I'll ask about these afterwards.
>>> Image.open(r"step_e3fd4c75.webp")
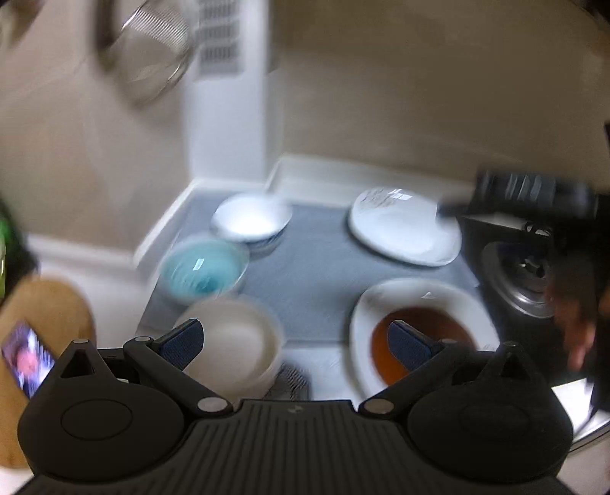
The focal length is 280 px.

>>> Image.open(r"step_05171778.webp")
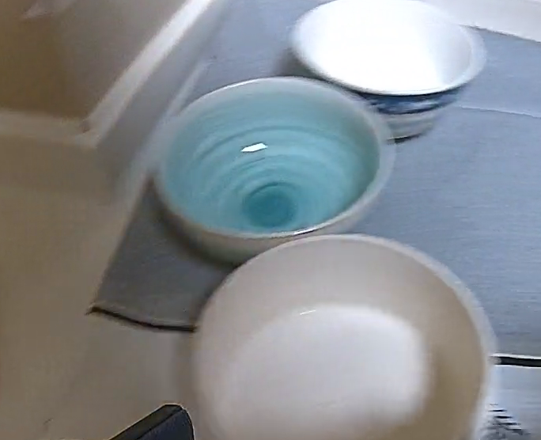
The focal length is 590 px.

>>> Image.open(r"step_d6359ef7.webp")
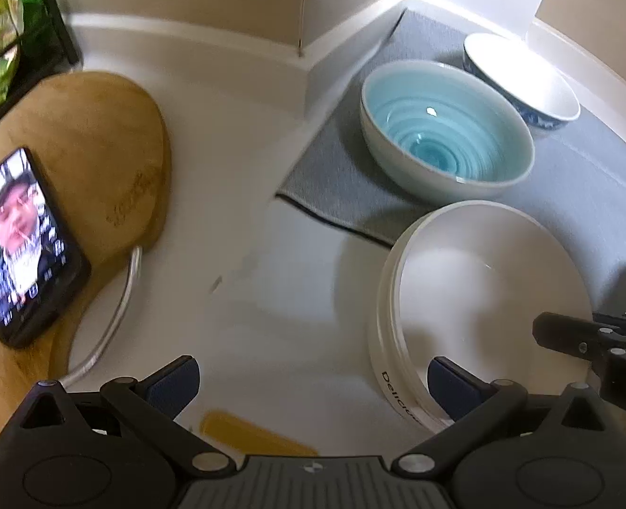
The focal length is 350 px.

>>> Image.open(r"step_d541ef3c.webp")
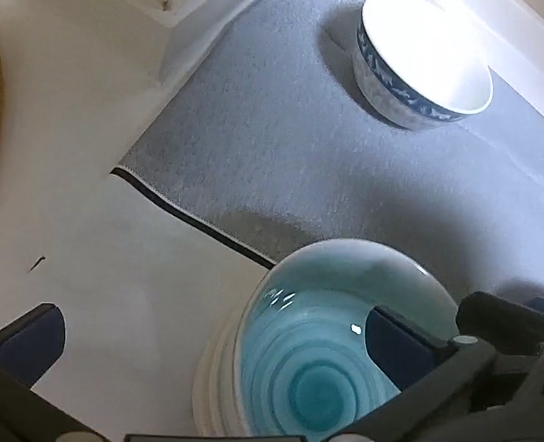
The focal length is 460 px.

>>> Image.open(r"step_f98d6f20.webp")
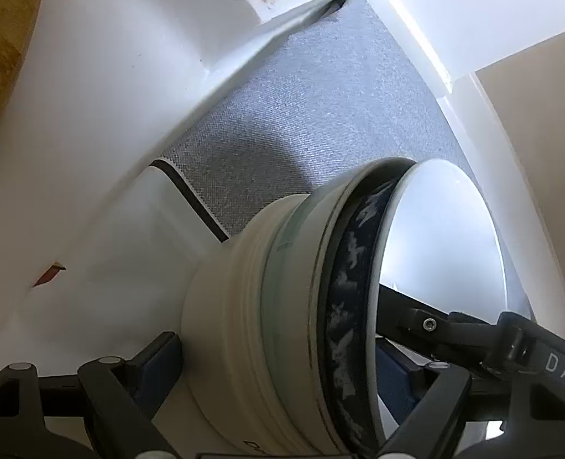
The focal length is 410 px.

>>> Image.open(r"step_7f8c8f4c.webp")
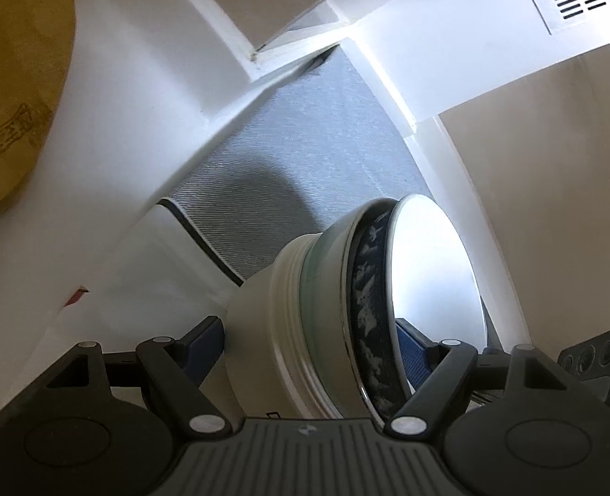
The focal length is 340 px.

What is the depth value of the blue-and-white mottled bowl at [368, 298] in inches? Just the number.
4.4
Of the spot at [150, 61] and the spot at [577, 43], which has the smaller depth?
spot at [150, 61]
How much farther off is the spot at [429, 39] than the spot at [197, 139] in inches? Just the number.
4.3
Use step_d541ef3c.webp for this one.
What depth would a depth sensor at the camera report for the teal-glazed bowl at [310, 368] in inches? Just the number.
8.6
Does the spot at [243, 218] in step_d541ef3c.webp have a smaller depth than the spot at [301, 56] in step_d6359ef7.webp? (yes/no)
No.
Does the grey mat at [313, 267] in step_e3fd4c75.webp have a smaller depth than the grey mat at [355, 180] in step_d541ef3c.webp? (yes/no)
No.
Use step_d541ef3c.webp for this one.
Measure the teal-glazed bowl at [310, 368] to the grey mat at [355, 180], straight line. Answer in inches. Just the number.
6.0
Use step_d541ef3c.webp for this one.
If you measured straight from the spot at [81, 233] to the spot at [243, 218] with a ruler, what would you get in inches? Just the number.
3.8
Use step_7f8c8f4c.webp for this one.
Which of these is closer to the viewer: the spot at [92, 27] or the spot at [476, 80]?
spot at [92, 27]
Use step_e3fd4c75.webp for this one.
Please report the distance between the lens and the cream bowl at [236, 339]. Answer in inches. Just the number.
11.7
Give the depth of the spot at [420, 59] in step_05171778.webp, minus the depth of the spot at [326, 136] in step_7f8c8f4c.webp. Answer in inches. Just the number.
3.5
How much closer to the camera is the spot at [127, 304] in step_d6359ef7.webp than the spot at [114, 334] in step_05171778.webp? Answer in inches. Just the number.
4.9
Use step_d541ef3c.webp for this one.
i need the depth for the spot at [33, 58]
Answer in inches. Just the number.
11.0
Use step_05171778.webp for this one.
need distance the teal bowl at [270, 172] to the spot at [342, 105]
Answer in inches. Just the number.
2.3
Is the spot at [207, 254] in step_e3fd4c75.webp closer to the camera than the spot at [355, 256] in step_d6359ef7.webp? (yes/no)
No.
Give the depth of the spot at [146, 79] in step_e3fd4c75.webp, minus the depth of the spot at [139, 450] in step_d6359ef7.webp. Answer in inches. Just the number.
8.8
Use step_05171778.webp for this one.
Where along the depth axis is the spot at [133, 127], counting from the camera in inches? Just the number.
15.2
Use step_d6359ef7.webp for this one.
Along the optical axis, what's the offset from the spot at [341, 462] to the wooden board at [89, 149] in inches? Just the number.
7.1
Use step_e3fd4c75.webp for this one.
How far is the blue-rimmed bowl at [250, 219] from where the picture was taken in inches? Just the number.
17.5
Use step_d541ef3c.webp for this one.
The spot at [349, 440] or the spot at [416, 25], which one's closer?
spot at [349, 440]
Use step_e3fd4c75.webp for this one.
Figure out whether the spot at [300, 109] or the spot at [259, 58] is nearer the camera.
spot at [259, 58]
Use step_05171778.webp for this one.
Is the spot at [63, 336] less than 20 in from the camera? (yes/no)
Yes.
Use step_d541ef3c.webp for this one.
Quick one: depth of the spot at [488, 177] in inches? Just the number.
15.0
